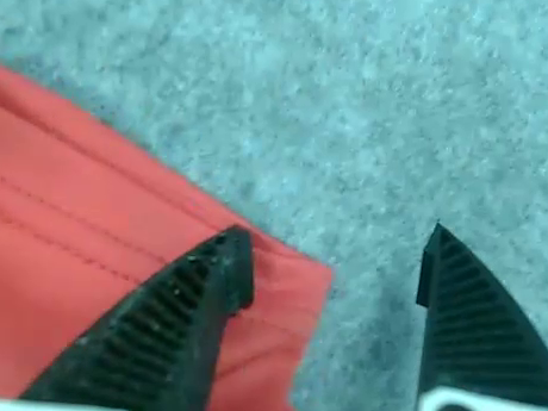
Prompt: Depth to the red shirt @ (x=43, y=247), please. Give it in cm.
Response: 10.9cm

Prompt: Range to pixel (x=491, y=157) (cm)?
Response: 14.2cm

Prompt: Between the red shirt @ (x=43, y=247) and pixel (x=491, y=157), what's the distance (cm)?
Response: 11.0cm

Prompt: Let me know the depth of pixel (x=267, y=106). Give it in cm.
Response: 12.3cm

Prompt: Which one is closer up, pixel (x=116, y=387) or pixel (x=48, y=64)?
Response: pixel (x=116, y=387)

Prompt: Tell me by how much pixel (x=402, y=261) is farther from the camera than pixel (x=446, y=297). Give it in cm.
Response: 3.6cm

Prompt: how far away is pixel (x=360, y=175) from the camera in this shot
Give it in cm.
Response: 13.2cm

